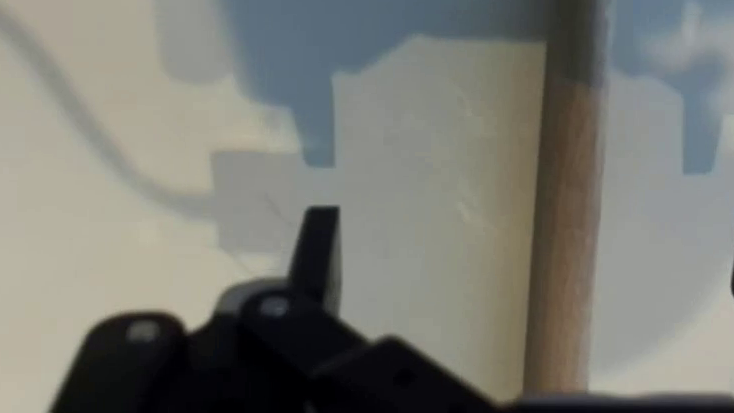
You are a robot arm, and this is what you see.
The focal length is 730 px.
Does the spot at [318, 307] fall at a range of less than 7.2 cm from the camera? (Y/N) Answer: N
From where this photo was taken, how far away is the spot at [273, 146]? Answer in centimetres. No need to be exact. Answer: Looks like 18 cm.
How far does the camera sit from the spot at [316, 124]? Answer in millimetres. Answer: Close to 178 mm.
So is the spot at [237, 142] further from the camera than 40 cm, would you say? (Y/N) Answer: N
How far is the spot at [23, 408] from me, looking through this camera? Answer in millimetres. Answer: I'd say 219 mm.
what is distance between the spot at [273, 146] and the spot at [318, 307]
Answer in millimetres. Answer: Estimated: 71 mm.
